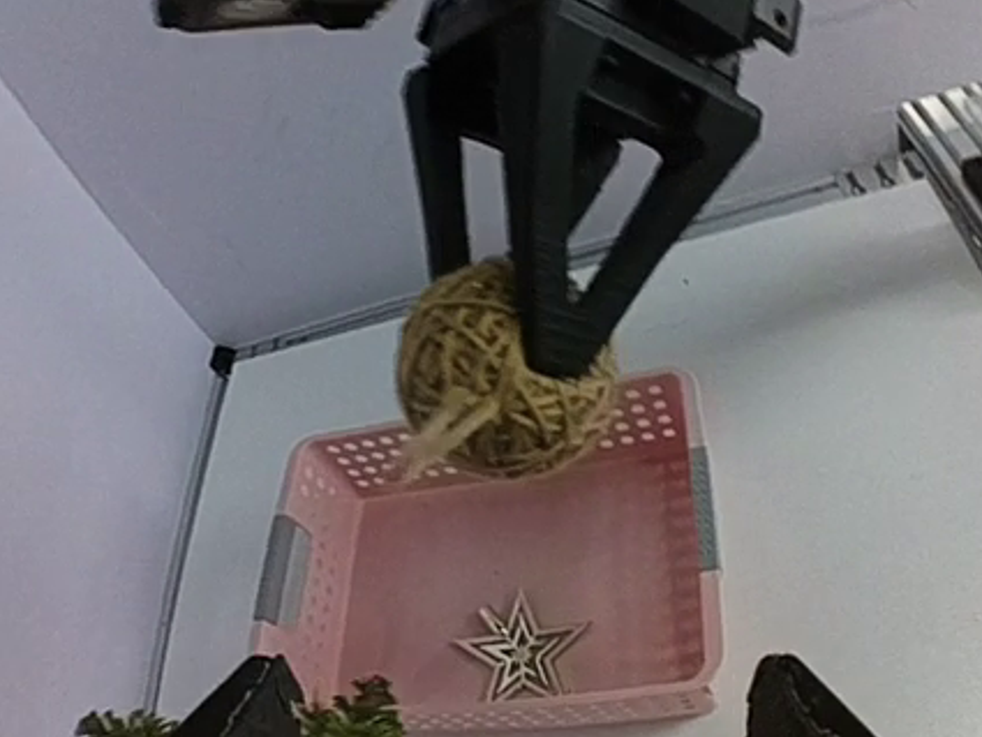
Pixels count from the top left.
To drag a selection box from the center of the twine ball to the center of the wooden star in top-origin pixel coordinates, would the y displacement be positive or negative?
positive
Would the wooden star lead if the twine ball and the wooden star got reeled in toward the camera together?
no
